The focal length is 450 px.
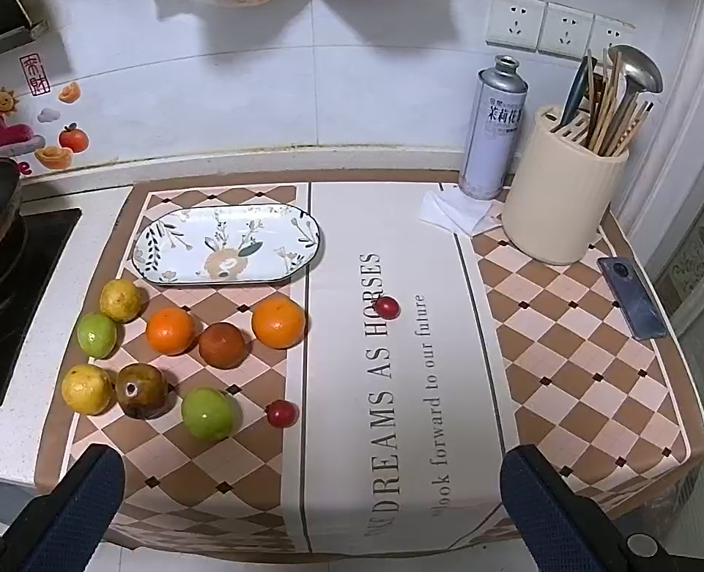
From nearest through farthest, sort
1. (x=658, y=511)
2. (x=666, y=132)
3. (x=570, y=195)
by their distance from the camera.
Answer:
(x=570, y=195) < (x=666, y=132) < (x=658, y=511)

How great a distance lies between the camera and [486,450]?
475 millimetres

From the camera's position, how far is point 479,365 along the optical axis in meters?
0.549

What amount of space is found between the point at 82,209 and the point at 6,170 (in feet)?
0.577

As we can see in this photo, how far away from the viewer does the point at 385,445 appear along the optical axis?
1.566 ft

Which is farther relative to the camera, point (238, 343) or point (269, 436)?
point (238, 343)

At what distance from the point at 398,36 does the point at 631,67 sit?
34.5 cm

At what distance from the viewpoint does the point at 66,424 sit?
46.7 cm

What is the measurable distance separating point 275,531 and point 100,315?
1.170 feet

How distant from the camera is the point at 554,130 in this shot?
21.98 inches

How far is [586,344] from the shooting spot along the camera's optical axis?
0.573 meters

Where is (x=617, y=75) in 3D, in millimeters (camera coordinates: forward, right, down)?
(482, 358, -285)

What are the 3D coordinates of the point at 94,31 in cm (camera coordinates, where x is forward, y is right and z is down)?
(54.3, -39.0, -41.2)

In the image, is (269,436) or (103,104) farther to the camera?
(103,104)

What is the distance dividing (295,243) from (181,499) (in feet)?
1.276

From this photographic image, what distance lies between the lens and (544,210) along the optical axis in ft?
2.001

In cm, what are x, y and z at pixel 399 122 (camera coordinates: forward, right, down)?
(74.2, 8.5, -28.1)

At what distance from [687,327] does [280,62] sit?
83.2 centimetres

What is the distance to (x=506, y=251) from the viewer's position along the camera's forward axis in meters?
0.682

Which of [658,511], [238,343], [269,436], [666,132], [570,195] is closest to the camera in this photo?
[269,436]

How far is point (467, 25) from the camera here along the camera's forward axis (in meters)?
0.601

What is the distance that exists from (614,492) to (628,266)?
371 millimetres

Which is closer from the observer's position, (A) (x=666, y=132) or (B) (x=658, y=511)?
(A) (x=666, y=132)
